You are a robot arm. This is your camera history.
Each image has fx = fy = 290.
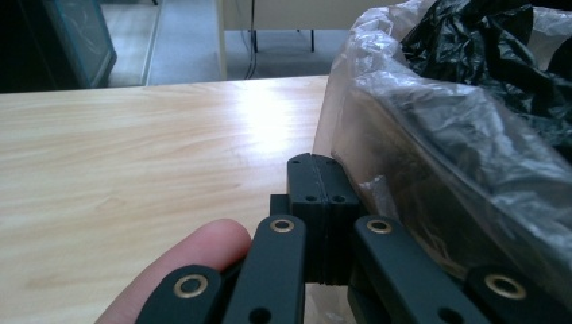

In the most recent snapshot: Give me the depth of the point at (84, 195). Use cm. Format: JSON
{"value_cm": 23.6}
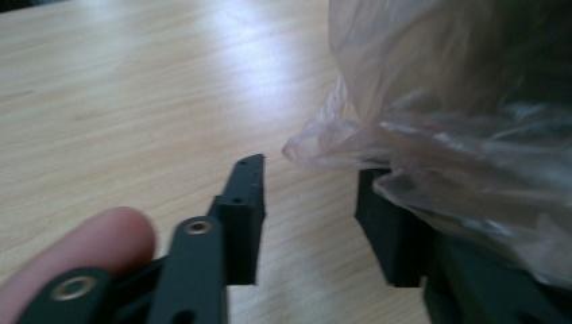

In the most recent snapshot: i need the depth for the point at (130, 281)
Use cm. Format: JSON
{"value_cm": 6.1}
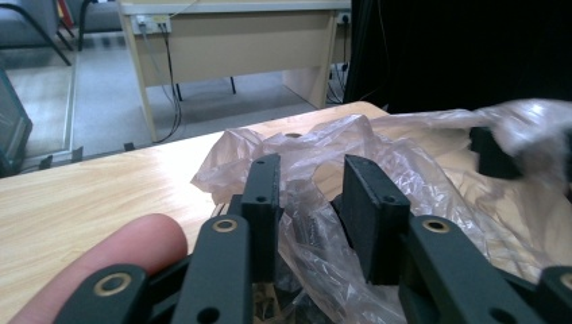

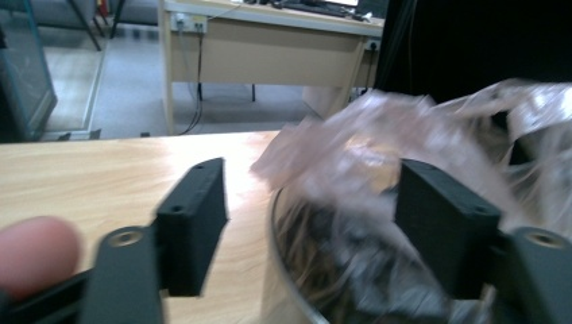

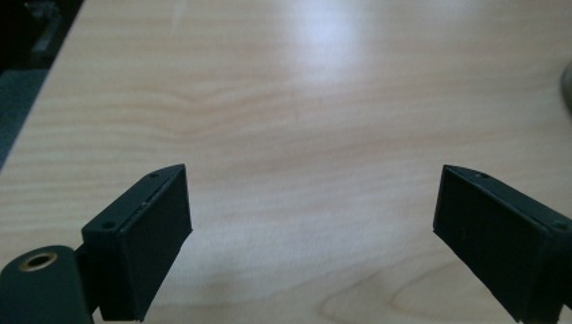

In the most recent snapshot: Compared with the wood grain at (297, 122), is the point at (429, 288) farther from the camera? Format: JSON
{"value": false}
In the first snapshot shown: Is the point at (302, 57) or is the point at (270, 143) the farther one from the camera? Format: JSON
{"value": "point at (302, 57)"}
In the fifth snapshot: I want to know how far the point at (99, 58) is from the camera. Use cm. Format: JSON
{"value_cm": 19.0}
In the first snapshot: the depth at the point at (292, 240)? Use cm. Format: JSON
{"value_cm": 6.6}
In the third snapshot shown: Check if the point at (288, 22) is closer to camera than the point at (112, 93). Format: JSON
{"value": true}
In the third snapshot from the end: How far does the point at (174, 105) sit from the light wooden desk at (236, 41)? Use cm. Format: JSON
{"value_cm": 77.0}
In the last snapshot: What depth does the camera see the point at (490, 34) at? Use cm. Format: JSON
{"value_cm": 21.6}
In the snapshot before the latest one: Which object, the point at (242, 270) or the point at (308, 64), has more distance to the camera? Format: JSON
{"value": "point at (308, 64)"}
